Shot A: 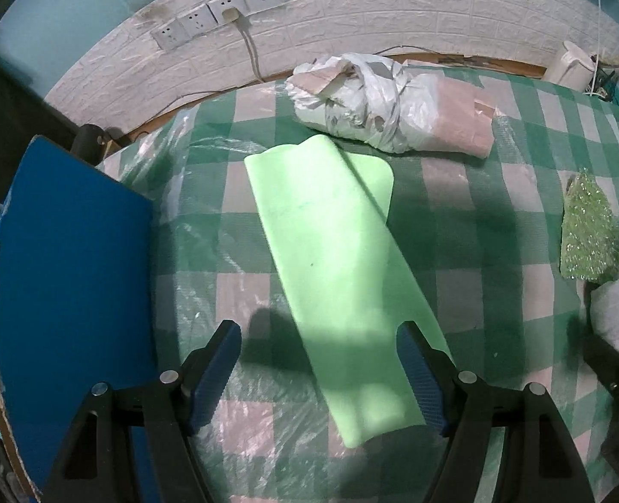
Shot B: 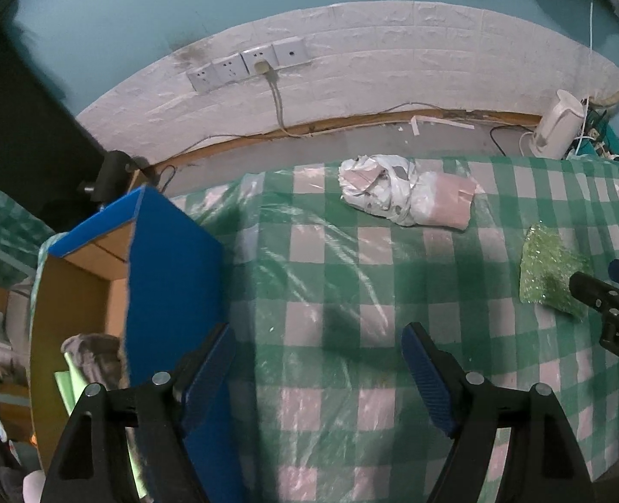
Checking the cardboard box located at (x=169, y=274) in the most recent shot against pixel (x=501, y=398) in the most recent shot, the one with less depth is pixel (x=501, y=398) in the most recent shot.
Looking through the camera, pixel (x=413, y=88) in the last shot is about 637 millimetres away.
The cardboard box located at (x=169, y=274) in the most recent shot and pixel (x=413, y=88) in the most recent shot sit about 803 millimetres from each other.
